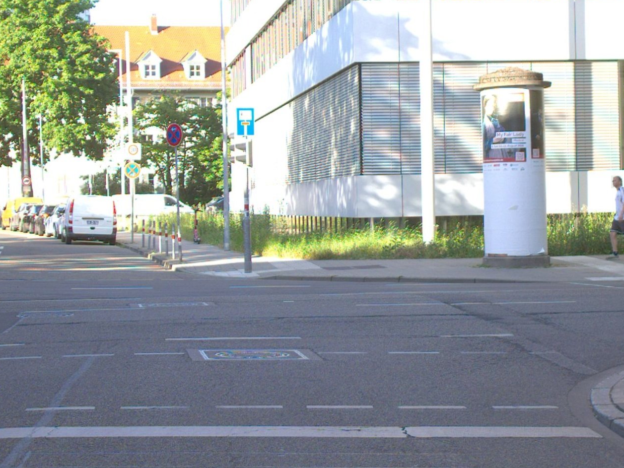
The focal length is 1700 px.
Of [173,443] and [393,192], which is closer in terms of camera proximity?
[173,443]

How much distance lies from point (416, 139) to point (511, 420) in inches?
1383

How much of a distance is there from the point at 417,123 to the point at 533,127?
11.3m

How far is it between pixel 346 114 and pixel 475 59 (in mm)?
6696

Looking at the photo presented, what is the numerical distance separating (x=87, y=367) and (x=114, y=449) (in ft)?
16.3

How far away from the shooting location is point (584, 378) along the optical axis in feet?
49.1

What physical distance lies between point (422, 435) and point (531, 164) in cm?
2515

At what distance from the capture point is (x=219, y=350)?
17305 mm

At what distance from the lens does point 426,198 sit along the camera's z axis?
47.1 meters

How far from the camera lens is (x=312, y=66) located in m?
60.4

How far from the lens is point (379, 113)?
1851 inches

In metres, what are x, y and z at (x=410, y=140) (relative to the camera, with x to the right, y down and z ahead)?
(2.73, -2.57, 47.17)

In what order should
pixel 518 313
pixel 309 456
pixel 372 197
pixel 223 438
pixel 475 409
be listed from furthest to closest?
1. pixel 372 197
2. pixel 518 313
3. pixel 475 409
4. pixel 223 438
5. pixel 309 456

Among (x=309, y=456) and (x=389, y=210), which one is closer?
(x=309, y=456)

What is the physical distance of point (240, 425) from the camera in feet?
38.7

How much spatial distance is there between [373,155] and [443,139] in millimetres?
4654

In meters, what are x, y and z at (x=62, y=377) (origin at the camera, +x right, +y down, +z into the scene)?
(-2.17, 1.24, 14.75)

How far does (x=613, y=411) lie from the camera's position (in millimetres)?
12714

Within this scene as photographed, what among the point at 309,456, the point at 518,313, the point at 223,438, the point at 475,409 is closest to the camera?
the point at 309,456

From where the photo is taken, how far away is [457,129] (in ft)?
155

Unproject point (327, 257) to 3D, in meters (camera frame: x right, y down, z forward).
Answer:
(0.37, 0.57, 41.09)

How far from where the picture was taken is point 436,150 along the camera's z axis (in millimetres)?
47254

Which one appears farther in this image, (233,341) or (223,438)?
(233,341)
